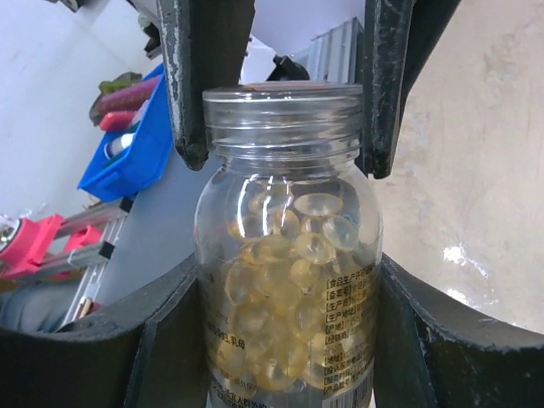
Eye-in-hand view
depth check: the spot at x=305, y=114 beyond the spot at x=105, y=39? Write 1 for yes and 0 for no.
0
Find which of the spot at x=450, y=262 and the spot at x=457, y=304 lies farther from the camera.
spot at x=450, y=262
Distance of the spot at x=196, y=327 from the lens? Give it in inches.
4.1
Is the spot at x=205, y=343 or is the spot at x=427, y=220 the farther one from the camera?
spot at x=427, y=220
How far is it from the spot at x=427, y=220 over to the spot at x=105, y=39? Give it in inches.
88.0
